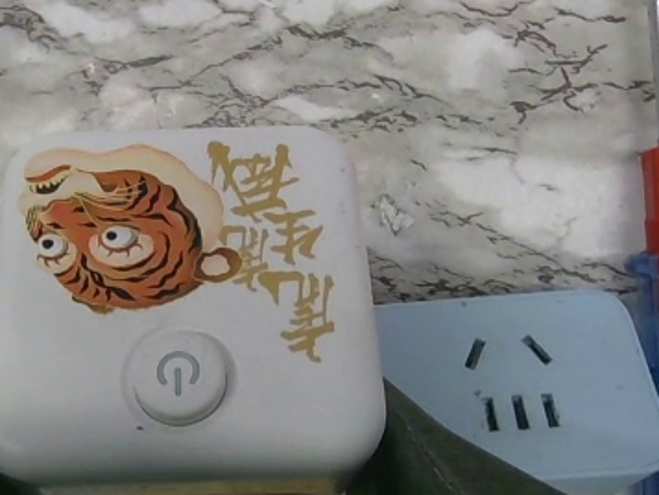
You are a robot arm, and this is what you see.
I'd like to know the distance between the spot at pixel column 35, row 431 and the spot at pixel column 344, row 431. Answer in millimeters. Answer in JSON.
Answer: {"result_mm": 40}
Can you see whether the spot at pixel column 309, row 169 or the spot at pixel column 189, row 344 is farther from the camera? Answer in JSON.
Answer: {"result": "spot at pixel column 309, row 169"}
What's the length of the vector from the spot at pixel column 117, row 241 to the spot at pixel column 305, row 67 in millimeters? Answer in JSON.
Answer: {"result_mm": 115}
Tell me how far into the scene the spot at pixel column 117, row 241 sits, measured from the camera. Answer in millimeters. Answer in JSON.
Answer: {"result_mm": 105}
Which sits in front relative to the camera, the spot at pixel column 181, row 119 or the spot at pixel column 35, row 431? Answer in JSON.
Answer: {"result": "spot at pixel column 35, row 431"}
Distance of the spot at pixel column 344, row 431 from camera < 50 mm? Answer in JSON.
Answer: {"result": false}
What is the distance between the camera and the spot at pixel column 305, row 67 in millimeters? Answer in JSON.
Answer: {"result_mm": 206}
